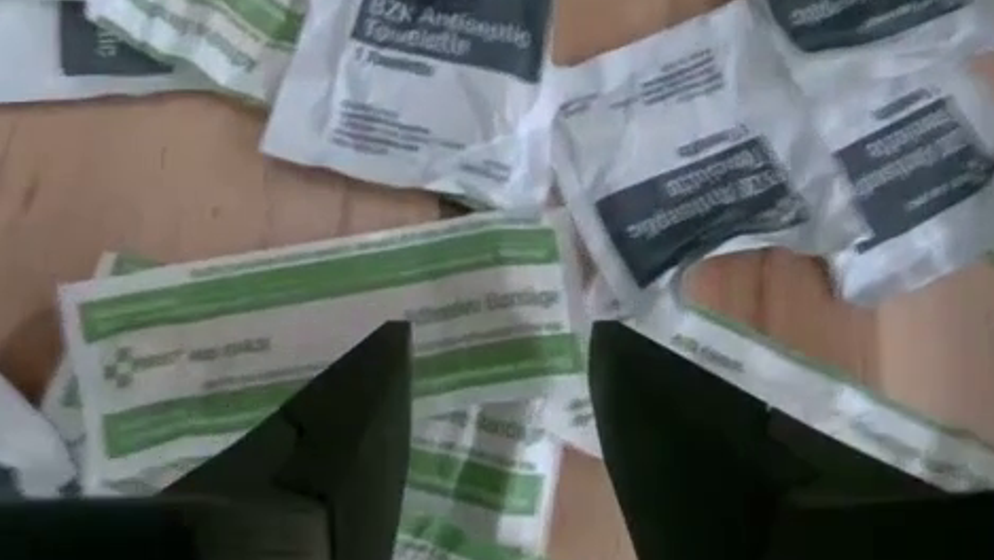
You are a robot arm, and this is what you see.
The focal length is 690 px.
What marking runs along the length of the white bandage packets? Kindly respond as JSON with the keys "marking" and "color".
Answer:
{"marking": "stripes", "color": "green"}
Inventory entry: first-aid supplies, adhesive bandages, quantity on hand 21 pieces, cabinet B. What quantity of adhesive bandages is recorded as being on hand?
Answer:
21 pieces
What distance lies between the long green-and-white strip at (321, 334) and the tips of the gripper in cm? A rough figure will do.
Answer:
Around 3 centimeters.
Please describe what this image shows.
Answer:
The image shows green-and-white bandage packets and white antiseptic towelette packets scattered on a wooden surface, with two dark gripper fingers in the foreground.
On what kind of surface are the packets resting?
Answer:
A wooden surface
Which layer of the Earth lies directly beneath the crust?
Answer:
The mantle lies directly beneath the Earth's crust.
